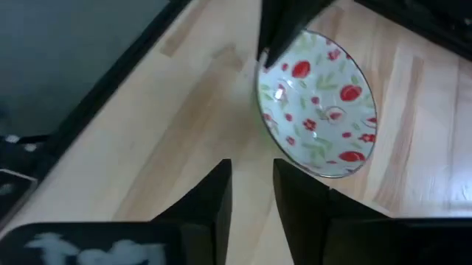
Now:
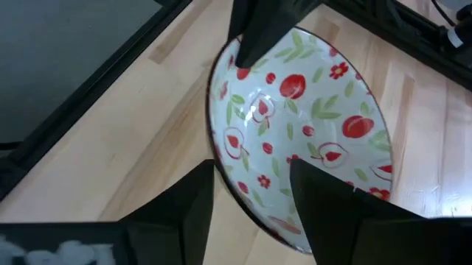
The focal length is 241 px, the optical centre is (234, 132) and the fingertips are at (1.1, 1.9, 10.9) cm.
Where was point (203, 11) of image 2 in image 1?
[205, 6]
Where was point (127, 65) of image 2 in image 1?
[140, 60]
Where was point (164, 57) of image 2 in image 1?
[174, 49]
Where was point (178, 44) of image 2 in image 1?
[186, 38]
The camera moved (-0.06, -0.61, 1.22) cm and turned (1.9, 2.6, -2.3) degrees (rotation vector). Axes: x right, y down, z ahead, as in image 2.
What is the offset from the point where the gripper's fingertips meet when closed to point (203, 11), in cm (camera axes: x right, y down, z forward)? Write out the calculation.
In image 1: (205, 6)
Lens distortion: small
Without the rotation = (205, 6) rotated by (-1.9, -2.6, 2.3) degrees = (199, 14)
Disparity in x = 199 - 203 = -4 px, too small to triangulate
Estimated depth ≈ 30.1 cm
Right of the camera ≈ -3.9 cm
Down from the camera ≈ -15.4 cm
Offset = (right, down, depth) - fingertips = (-3.9, -15.4, 30.1) - (1.1, 1.9, 10.9) = (-5.0, -17.3, 19.2) cm
Would the fingertips close on that exact spot? no
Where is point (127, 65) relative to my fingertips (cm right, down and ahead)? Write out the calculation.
In image 1: (140, 60)
Lens distortion: small
Without the rotation = (140, 60) rotated by (-1.9, -2.6, 2.3) degrees = (131, 63)
Disparity in x = 131 - 127 = 4 px, too small to triangulate
Estimated depth ≈ 24.4 cm
Right of the camera = (x - centre x) * depth / focal length = (127 - 234) * 24.4 / 241 = -10.8 cm
Down from the camera = (y - centre y) * depth / focal length = (65 - 132) * 24.4 / 241 = -6.8 cm
Offset = (right, down, depth) - fingertips = (-10.8, -6.8, 24.4) - (1.1, 1.9, 10.9) = (-11.9, -8.7, 13.5) cm
Would the fingertips close on that exact spot? no
